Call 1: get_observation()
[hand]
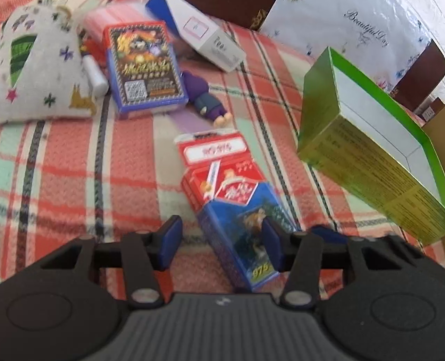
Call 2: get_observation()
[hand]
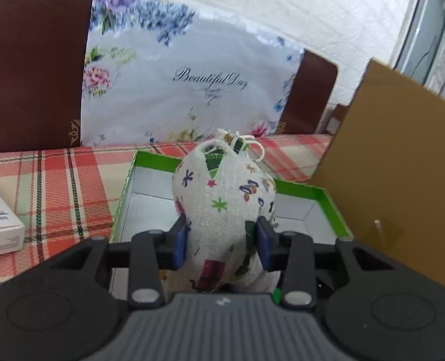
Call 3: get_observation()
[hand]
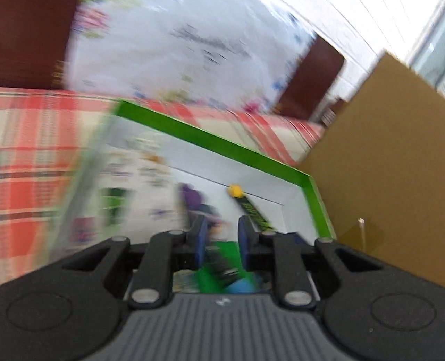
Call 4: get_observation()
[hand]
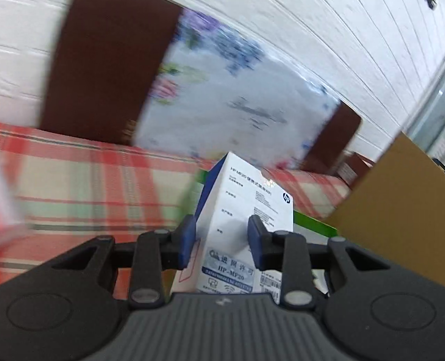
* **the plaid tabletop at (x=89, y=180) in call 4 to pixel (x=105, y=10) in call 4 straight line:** 23 centimetres
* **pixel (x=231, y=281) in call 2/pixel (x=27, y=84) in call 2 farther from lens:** pixel (x=27, y=84) in call 2
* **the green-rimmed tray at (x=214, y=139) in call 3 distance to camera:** 30 centimetres
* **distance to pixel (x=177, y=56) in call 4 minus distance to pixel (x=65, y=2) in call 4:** 12 centimetres
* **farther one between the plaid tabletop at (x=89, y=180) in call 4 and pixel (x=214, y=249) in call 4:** the plaid tabletop at (x=89, y=180) in call 4
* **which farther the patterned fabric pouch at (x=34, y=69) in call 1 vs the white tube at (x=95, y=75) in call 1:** the white tube
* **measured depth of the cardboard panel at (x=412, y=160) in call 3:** 24 centimetres
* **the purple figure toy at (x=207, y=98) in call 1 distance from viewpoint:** 22 centimetres
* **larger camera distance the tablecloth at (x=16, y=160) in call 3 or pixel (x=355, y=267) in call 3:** the tablecloth at (x=16, y=160) in call 3
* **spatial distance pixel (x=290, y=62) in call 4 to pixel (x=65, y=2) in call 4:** 42 centimetres
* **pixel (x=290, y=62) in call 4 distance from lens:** 47 centimetres
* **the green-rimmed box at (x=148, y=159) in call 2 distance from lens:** 30 centimetres
